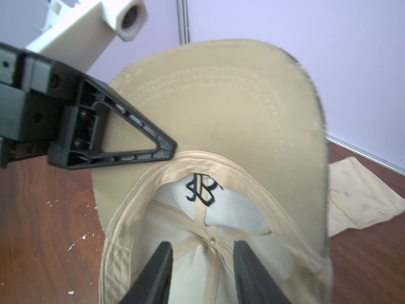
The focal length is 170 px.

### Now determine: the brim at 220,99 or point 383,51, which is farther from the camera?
Point 383,51

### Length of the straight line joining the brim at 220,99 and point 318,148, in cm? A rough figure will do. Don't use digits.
Seven centimetres

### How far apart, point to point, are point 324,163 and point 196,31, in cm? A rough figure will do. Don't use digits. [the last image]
Seventy-three centimetres

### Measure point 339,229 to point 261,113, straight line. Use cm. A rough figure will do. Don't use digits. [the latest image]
Thirty-three centimetres

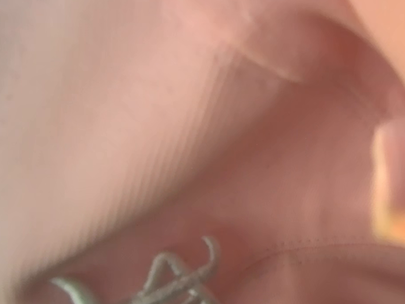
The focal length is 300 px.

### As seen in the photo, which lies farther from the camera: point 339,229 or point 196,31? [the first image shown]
Point 196,31

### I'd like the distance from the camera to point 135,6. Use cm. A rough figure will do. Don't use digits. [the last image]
Seven centimetres

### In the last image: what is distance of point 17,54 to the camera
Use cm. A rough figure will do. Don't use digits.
Nine centimetres

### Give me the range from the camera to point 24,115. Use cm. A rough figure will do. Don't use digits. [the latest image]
Nine centimetres

